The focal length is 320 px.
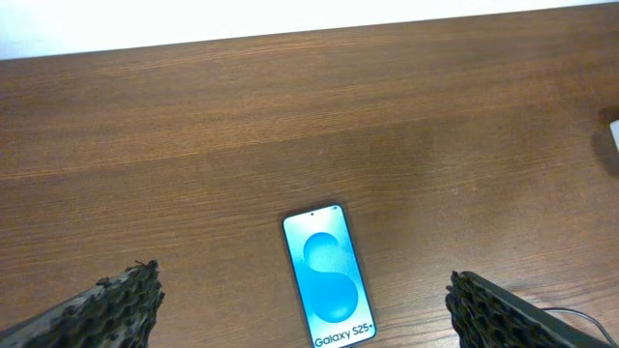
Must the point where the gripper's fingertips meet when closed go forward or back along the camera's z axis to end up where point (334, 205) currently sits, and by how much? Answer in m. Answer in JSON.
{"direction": "forward", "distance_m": 0.284}

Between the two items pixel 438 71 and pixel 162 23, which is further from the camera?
pixel 438 71

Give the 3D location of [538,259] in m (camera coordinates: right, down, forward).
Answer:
(0.298, 0.111, 0.407)

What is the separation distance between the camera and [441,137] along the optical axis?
1.386 ft

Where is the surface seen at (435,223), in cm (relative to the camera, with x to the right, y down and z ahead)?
(16.0, 6.2, 39.9)

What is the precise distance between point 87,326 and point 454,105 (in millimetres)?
461

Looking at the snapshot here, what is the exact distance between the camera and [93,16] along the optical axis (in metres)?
0.334

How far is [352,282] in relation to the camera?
14.32 inches

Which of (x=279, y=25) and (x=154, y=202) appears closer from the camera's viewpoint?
(x=154, y=202)

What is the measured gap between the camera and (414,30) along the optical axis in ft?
1.470

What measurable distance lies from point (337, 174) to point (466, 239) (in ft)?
0.611

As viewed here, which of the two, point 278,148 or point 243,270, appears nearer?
point 243,270

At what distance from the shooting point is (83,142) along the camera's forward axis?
36.7cm

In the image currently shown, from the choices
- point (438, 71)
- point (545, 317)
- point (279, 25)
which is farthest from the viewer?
point (438, 71)

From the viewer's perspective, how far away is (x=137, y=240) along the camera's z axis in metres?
0.354

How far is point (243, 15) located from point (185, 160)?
0.188 m

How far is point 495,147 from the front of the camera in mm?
429

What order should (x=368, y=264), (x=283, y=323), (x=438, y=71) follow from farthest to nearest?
(x=438, y=71), (x=368, y=264), (x=283, y=323)

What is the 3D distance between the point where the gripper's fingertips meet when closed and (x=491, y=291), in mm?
50

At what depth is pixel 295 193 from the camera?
38.5 centimetres

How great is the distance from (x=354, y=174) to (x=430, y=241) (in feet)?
0.418

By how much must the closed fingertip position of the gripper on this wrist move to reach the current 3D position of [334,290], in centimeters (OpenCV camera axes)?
(2.8, 9.9, 26.5)

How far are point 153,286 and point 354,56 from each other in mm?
404

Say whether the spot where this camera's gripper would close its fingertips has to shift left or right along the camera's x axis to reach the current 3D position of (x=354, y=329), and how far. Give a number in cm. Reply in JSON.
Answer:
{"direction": "right", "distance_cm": 5.1}

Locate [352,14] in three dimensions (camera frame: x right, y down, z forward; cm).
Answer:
(5.6, -21.2, 41.4)

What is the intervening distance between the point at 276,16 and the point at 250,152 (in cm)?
17.2

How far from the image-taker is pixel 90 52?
0.387 m
